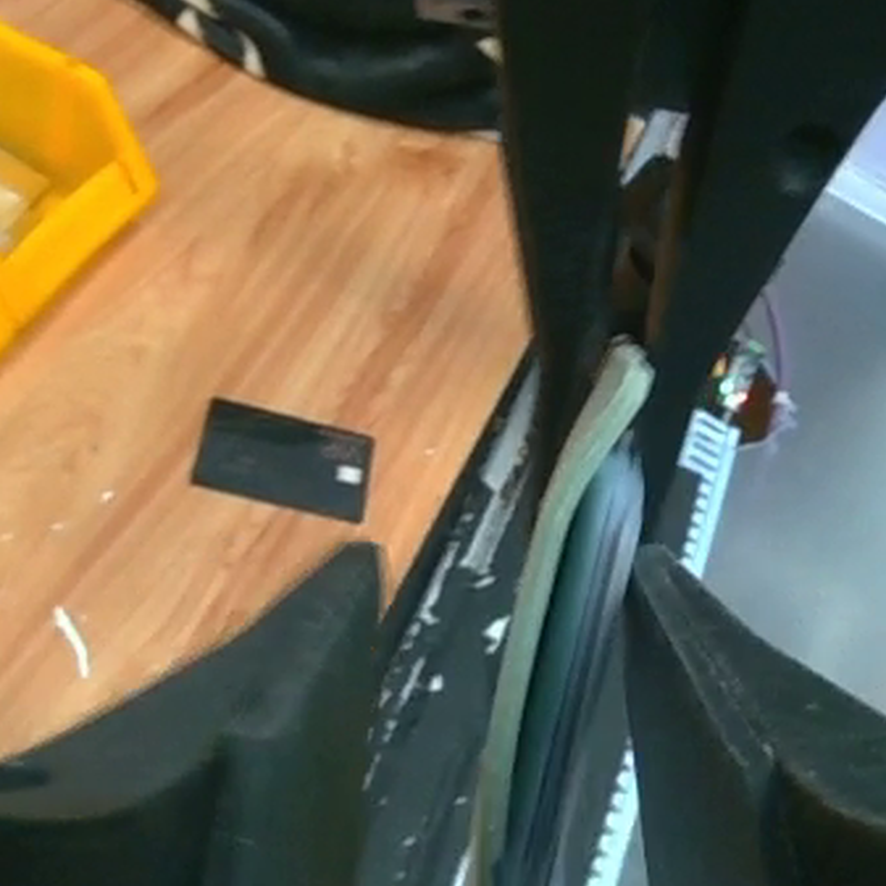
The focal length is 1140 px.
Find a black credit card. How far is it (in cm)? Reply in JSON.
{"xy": [285, 461], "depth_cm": 56.0}
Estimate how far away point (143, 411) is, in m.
0.548
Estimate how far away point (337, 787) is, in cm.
11.2
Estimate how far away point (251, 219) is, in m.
0.645
